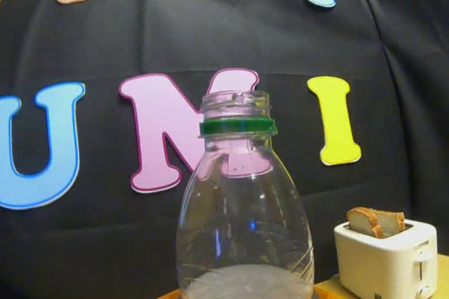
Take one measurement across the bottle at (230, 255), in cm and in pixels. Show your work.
Real span ≈ 5.5 cm
Edges: (177, 255), (313, 255)
Span in pixels = 313 - 177 = 136 px
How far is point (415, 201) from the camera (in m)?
0.950
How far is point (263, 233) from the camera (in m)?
0.102
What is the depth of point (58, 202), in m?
0.505
